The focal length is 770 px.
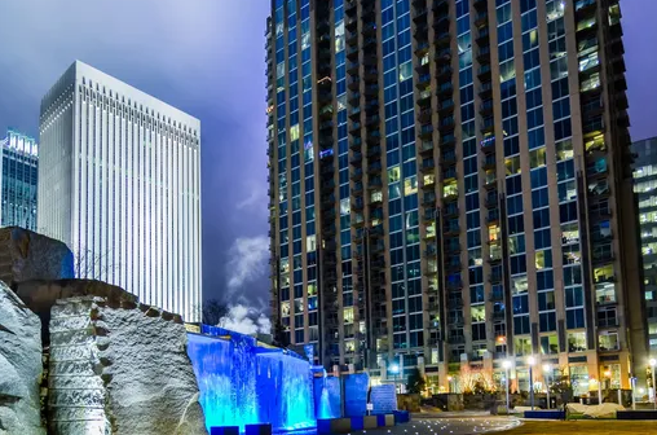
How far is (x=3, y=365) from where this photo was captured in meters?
15.0

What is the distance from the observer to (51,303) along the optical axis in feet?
57.1

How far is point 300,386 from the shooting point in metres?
32.7

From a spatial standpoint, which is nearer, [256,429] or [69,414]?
[69,414]

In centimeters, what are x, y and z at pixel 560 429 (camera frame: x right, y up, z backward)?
(765, -697, -2531)

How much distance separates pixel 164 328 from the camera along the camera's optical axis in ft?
54.9

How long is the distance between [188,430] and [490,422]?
19234mm

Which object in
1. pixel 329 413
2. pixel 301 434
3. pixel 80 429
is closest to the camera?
pixel 80 429

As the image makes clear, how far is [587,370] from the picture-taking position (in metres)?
79.4

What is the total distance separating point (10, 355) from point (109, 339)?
1931 mm

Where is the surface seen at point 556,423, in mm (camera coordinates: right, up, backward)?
(8731, -7894, -29369)

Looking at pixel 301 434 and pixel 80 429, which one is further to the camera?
pixel 301 434

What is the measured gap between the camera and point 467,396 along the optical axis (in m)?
70.3

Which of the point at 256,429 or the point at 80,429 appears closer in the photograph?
the point at 80,429

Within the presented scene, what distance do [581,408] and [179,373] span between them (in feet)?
82.3

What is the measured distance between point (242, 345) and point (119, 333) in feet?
35.1

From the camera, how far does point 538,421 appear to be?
3225 centimetres

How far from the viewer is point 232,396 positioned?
2459 centimetres

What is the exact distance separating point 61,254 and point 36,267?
109 cm

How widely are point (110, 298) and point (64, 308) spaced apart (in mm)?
993

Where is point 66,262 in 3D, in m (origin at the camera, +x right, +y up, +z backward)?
(-6.97, -1.19, -20.40)

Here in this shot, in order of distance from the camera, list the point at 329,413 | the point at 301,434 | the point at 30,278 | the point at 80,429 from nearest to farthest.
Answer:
the point at 80,429
the point at 30,278
the point at 301,434
the point at 329,413

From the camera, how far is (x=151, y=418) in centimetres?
1532
